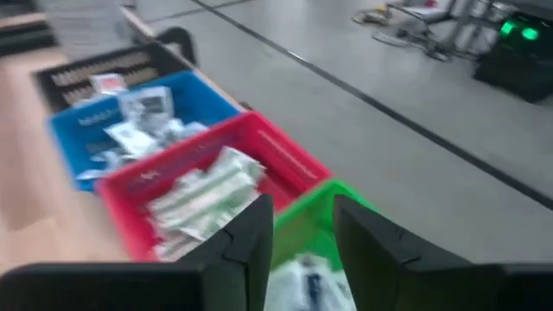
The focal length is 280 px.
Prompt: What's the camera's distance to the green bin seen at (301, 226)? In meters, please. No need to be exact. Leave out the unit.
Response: 0.22

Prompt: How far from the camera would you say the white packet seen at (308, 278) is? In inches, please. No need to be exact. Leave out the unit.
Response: 8

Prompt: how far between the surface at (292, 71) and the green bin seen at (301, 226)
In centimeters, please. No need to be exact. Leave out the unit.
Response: 204

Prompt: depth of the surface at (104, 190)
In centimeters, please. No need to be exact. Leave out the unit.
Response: 21

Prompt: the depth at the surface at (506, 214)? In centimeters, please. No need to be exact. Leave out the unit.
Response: 129

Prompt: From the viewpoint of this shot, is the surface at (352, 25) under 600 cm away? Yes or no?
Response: Yes.

